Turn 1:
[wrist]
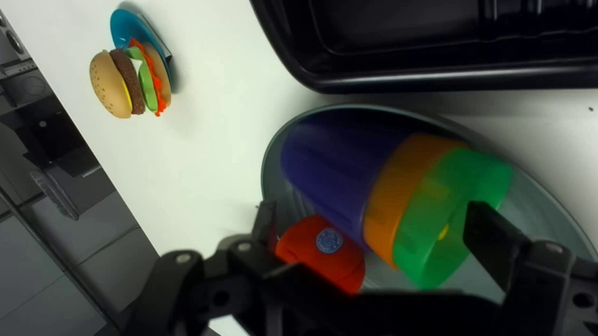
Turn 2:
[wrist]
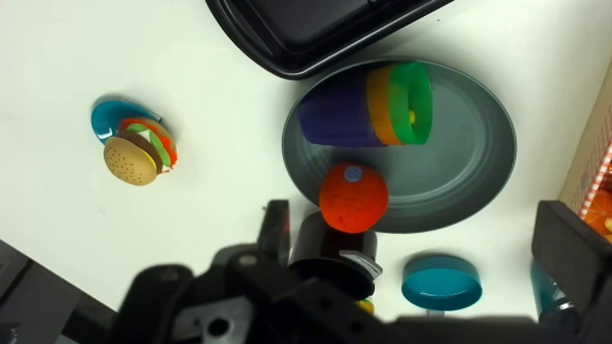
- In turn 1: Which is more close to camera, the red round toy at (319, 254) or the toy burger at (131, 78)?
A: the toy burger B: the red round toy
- B
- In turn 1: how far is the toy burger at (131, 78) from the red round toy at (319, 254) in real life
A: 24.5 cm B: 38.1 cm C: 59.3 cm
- A
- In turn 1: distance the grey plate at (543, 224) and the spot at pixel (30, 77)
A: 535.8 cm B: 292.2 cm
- B
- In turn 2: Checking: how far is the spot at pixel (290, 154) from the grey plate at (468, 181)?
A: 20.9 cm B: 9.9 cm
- A
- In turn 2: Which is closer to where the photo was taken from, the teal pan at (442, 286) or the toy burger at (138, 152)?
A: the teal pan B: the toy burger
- B
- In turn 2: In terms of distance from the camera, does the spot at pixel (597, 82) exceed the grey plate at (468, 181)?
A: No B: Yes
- A
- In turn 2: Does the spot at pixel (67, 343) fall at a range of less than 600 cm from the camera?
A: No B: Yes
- B
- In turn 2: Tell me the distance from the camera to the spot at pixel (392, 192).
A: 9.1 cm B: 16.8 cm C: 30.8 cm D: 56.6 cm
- D
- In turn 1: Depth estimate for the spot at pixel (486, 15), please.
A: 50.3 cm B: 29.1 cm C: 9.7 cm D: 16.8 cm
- D
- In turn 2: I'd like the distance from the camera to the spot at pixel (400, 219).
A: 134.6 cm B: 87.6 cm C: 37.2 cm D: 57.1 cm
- D
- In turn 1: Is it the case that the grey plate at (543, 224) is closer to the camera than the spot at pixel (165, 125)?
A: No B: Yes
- B
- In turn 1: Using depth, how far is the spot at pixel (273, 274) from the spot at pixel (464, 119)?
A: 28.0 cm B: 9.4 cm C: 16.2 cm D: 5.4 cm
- C
